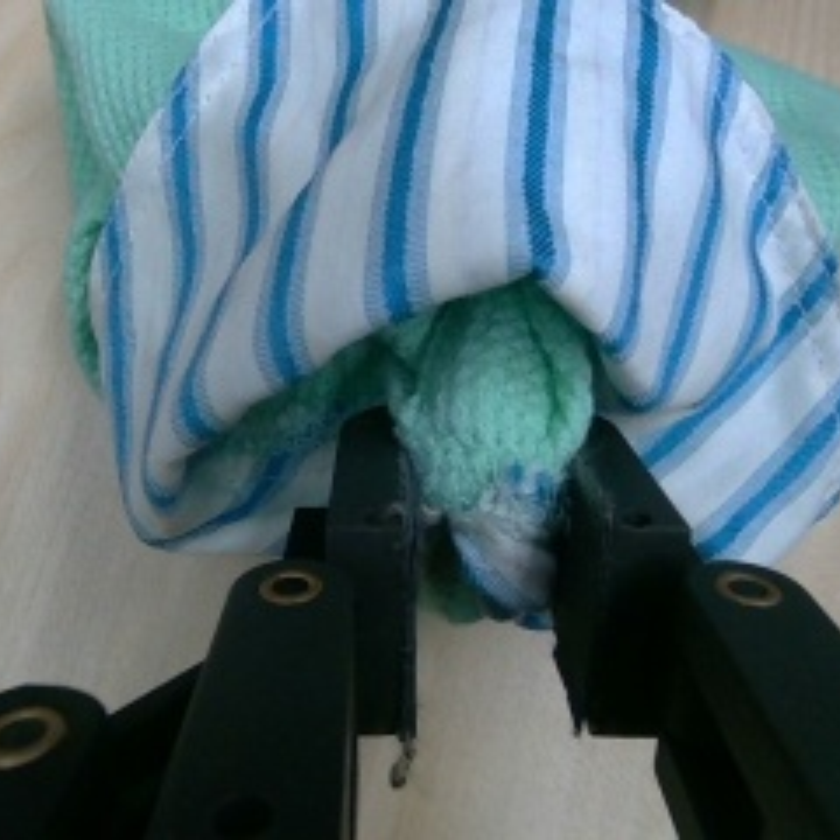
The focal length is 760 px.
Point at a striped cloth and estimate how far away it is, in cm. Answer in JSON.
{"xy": [453, 194], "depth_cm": 7.3}
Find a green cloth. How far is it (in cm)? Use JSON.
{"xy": [495, 393], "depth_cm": 8.7}
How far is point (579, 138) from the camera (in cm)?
7.5
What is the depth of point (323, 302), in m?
0.077
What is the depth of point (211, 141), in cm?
9.0
